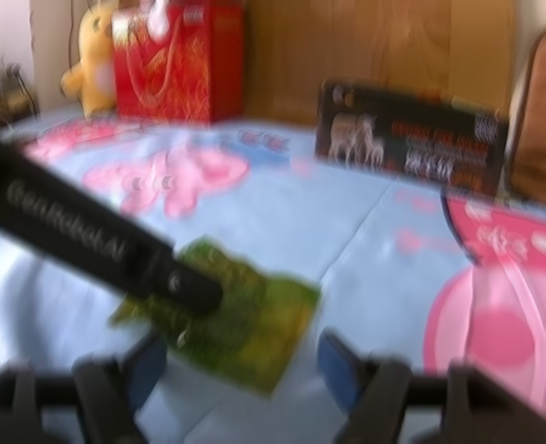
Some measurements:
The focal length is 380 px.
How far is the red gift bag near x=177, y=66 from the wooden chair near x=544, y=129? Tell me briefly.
~53.7cm
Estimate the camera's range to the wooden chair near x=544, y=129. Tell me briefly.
40.1cm or so.
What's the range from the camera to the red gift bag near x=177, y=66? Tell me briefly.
The camera is 53.2cm from the red gift bag near x=177, y=66.
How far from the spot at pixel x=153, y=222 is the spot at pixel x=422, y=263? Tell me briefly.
Somewhere around 18.5cm.
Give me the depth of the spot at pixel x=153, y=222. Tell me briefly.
That's 26.1cm.
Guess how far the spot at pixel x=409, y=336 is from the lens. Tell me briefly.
16.5cm, roughly.
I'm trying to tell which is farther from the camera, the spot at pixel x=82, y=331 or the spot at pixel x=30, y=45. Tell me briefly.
It would be the spot at pixel x=30, y=45.
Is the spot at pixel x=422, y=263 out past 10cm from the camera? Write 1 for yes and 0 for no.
1
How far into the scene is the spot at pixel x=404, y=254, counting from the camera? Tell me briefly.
About 23.0cm.
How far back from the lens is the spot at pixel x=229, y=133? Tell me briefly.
About 50.0cm from the camera.
